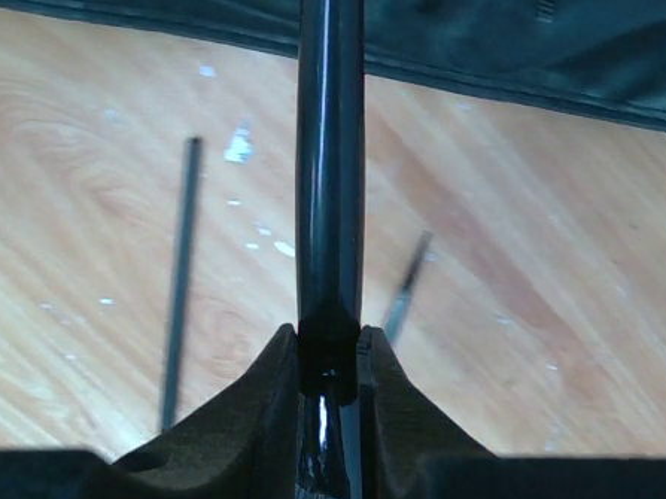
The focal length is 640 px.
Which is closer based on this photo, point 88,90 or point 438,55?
point 438,55

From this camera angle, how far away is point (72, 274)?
261mm

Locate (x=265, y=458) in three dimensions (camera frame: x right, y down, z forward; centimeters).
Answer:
(-0.8, 2.5, 7.7)

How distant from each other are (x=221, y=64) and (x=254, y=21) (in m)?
0.020

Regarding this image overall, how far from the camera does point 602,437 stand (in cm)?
26.4

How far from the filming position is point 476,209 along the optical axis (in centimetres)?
23.3

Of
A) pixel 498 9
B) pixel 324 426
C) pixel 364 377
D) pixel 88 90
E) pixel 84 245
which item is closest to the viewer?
pixel 364 377

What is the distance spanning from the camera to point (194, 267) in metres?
0.253

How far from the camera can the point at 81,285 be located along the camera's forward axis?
26.2cm

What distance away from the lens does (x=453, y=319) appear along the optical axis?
0.250 m

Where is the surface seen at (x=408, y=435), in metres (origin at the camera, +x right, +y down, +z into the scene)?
(0.010, 0.024, 0.082)

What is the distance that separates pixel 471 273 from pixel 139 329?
13.7 cm

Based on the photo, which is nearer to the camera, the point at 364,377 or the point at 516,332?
the point at 364,377

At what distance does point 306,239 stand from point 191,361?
15.7 cm

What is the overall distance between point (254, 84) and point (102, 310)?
0.113 m

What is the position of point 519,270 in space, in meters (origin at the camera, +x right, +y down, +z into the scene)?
(0.071, 0.008, 0.240)

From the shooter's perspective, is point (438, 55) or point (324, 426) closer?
point (324, 426)

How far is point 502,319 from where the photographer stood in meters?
0.248

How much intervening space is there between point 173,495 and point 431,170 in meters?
0.197

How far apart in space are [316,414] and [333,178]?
5.1cm

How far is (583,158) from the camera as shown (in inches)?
8.74

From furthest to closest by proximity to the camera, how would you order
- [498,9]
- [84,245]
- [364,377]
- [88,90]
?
[84,245] > [88,90] > [498,9] > [364,377]

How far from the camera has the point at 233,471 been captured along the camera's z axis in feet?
0.218
